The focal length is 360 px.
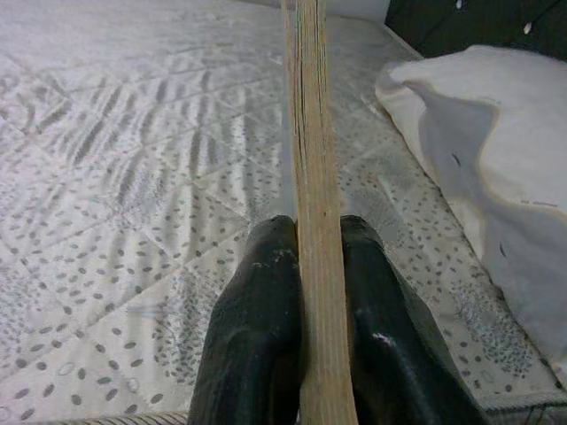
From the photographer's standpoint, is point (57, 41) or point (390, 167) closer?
point (390, 167)

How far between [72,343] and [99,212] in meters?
0.153

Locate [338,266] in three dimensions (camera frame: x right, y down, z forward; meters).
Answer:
(0.010, 0.010, 0.068)

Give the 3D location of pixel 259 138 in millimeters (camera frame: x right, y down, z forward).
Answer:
(-42, -115, 565)

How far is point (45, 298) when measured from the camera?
0.996 ft

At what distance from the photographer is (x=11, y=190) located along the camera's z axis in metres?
0.390

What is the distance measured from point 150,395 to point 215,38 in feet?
2.822

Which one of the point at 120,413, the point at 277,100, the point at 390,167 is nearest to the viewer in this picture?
the point at 120,413

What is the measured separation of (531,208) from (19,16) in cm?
102.5

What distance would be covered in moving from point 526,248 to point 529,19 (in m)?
0.624

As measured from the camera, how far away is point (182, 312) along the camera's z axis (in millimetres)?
315

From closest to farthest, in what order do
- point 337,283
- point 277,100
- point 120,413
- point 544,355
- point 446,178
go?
point 337,283
point 120,413
point 544,355
point 446,178
point 277,100

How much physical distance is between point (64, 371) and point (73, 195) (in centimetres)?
20.7

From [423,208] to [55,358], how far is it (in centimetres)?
46.2

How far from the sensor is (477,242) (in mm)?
446

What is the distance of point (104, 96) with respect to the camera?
58.0 centimetres

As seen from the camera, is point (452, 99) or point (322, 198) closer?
point (322, 198)

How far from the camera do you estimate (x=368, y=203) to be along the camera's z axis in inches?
19.47

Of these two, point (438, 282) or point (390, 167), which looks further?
point (390, 167)

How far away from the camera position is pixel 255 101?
667 millimetres

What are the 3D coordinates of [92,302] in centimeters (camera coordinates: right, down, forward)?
(-16.6, 7.8, 30.8)

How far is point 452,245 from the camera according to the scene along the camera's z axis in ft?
1.522

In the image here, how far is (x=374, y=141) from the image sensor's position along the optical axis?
639 millimetres
